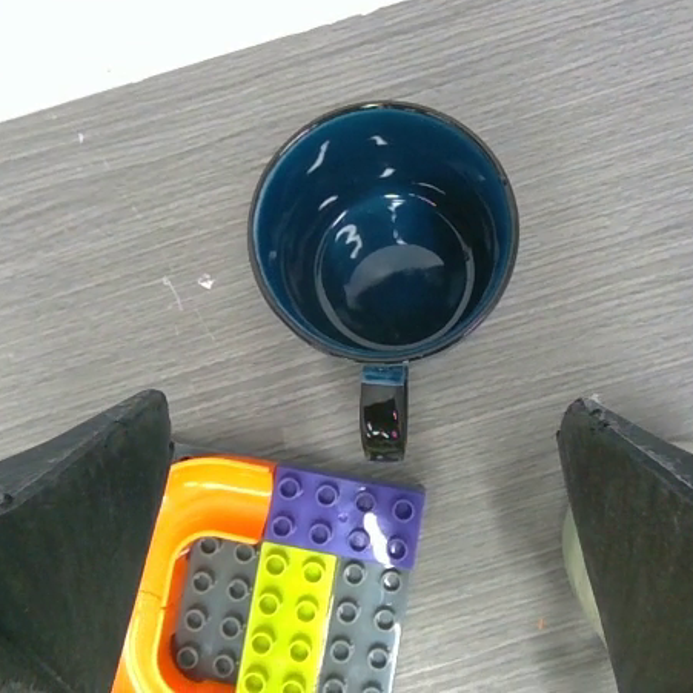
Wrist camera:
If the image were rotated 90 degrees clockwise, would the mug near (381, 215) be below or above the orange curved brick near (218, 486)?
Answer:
below
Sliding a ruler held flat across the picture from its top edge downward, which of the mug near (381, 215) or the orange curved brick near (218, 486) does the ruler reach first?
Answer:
the mug
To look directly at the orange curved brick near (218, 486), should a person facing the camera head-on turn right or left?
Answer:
right
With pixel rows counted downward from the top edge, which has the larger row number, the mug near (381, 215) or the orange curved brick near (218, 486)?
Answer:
the orange curved brick
